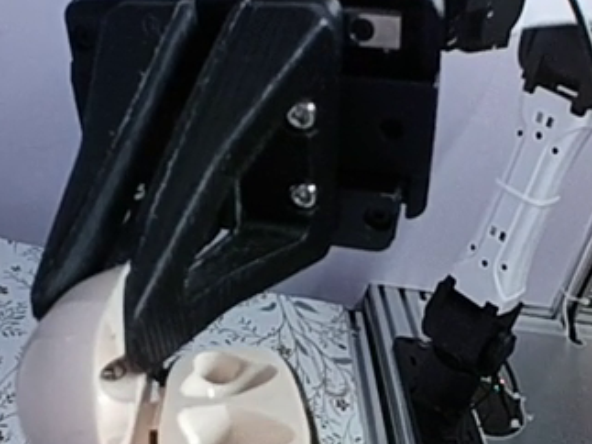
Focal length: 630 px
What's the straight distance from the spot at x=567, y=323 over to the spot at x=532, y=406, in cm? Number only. 21.3
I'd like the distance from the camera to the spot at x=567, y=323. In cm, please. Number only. 82.4
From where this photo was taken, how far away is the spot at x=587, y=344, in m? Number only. 0.799
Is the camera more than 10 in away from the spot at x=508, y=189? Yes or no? Yes.
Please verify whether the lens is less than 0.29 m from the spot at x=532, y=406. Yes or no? No.
